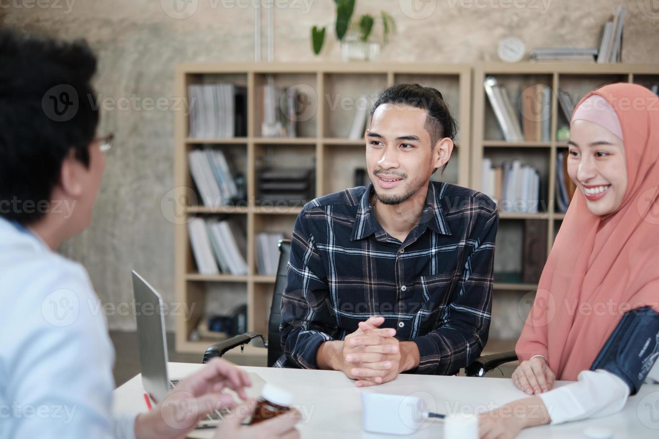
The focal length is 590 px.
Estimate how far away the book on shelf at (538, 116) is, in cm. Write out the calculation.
Opposite edges: (537, 84), (536, 141)
True size ~ 35.6 cm
Apparent size = sqrt((537 - 536)**2 + (141 - 84)**2) = 57 px
Depth = focal length * true size / apparent size = 590 * 35.6 / 57 = 368.5 cm
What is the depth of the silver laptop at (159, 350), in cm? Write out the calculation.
Opposite edges: (131, 271), (220, 422)
True size ~ 35.8 cm
Apparent size = sqrt((220 - 131)**2 + (422 - 271)**2) = 175 px
Depth = focal length * true size / apparent size = 590 * 35.8 / 175 = 120.7 cm
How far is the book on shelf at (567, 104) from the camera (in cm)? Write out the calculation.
Opposite edges: (559, 89), (570, 122)
True size ~ 21.6 cm
Apparent size = sqrt((570 - 559)**2 + (122 - 89)**2) = 35 px
Depth = focal length * true size / apparent size = 590 * 21.6 / 35 = 364.1 cm
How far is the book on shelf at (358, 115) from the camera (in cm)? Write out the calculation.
Opposite edges: (365, 96), (354, 140)
True size ~ 29.1 cm
Apparent size = sqrt((365 - 354)**2 + (140 - 96)**2) = 45 px
Depth = focal length * true size / apparent size = 590 * 29.1 / 45 = 381.5 cm
